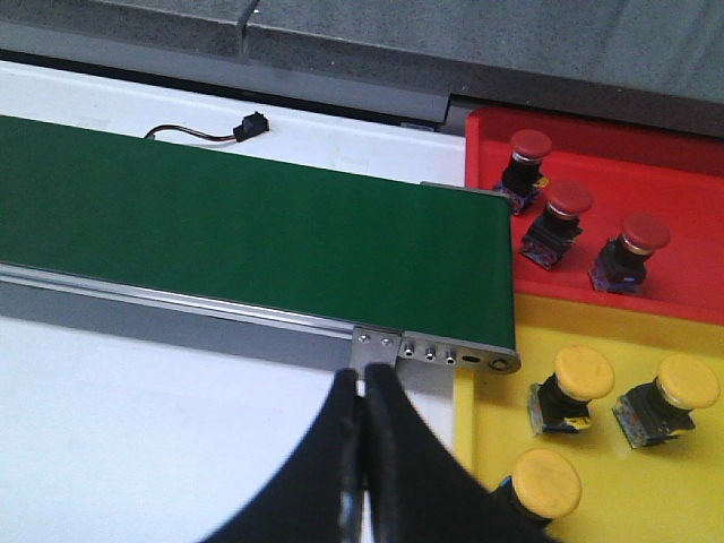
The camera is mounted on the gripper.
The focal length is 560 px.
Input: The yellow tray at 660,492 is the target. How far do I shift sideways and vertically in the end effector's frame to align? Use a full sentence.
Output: The sideways and vertical offset from the gripper's axis to the yellow tray at 660,492 is 0.203 m to the right and 0.216 m down.
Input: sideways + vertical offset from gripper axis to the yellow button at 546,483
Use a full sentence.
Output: Pointing the fingers straight at the yellow button at 546,483 calls for a shift of 0.100 m to the right and 0.154 m down.
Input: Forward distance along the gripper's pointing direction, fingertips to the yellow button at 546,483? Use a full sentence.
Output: The forward distance from the fingertips along the tool axis to the yellow button at 546,483 is 0.150 m.
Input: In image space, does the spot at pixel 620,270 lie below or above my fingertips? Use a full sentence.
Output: The spot at pixel 620,270 appears above the fingertips in the image.
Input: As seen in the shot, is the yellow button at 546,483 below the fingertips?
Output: Yes.
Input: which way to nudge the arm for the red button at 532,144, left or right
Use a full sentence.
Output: With the gripper as reference, the red button at 532,144 sits to the right.
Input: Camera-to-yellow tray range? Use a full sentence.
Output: The distance from the camera to the yellow tray is 0.387 m.
